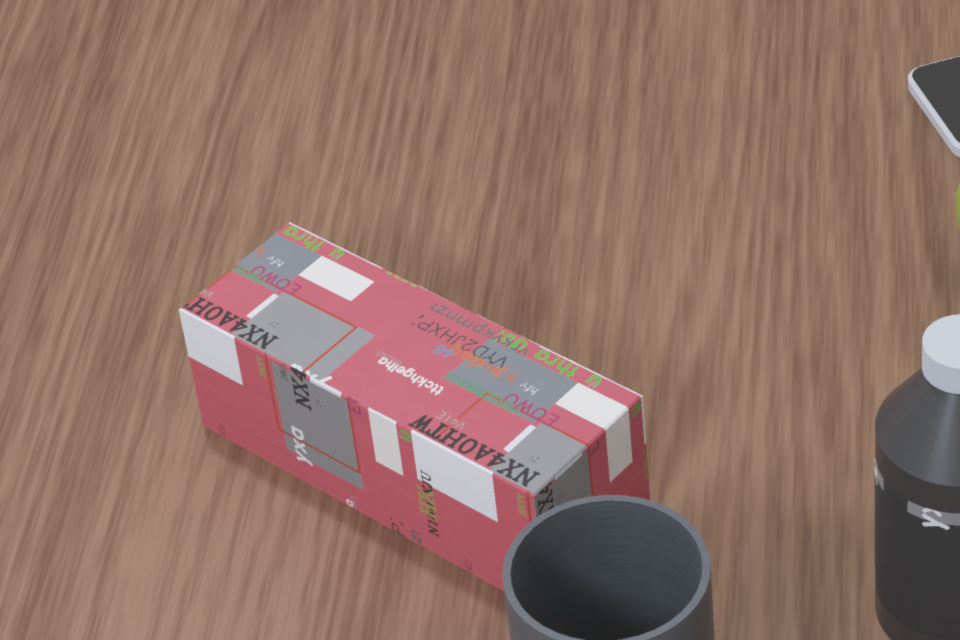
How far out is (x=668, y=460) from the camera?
1278 mm

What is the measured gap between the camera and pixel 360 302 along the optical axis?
1265 mm

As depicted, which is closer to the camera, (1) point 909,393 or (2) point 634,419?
(1) point 909,393

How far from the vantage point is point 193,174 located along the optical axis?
4.775 feet

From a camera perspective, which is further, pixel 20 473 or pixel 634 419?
pixel 20 473

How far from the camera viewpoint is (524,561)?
1.109 metres

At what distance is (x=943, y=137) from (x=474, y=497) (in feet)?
1.155

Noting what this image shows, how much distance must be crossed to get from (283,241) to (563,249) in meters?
0.153

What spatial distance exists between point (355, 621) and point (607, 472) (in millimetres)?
121

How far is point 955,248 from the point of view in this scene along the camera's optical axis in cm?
136.4

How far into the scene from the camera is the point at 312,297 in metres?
1.271

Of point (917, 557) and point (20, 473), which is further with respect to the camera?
point (20, 473)

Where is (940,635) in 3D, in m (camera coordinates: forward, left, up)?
(1.167, -0.181, -0.124)

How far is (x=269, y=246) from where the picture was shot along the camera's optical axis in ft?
4.261

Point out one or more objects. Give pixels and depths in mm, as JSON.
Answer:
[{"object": "box", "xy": [405, 400], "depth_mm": 1217}]

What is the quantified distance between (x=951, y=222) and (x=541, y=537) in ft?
1.159

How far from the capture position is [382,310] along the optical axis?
4.135ft

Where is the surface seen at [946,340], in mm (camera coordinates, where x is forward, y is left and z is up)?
(1107, -174, -8)
